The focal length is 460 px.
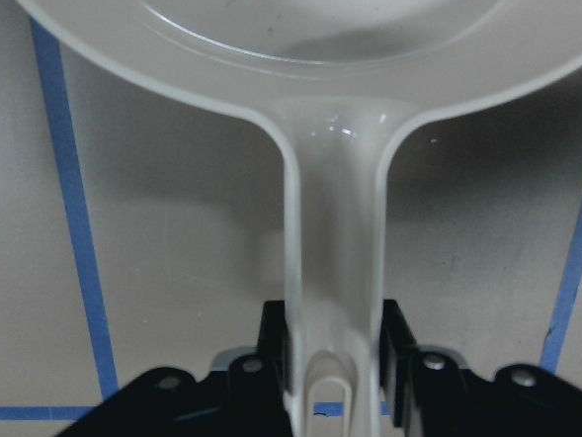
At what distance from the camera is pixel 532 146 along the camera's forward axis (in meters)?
0.202

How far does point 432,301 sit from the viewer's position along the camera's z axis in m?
0.233

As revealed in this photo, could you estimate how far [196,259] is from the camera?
222 millimetres

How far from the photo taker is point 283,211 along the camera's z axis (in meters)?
0.213

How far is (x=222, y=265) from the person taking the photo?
0.223m

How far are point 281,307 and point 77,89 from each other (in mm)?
126

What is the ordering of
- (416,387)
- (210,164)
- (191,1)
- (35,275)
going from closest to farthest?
(416,387)
(191,1)
(210,164)
(35,275)

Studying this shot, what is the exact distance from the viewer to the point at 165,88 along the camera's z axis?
128 millimetres

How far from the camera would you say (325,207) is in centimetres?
15.4

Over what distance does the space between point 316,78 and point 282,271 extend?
9.4 cm

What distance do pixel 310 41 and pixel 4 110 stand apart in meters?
0.130

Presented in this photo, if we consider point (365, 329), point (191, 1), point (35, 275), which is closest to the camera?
point (365, 329)

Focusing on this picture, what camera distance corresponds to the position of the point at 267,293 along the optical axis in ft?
0.753

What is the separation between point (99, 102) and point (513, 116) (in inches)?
6.93

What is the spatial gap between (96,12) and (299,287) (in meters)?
0.113

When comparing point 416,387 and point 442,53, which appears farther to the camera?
point 442,53

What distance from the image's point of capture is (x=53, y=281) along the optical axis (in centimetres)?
22.5

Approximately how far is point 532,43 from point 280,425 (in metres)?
0.146

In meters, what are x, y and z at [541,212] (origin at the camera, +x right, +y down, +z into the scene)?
(0.118, -0.003, 0.215)

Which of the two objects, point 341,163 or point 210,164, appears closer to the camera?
point 341,163

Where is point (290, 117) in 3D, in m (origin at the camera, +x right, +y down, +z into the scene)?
(0.000, -0.033, 0.152)

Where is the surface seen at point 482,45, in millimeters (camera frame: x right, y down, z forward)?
(73, -65, 173)

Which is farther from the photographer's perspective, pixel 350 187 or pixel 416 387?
pixel 350 187
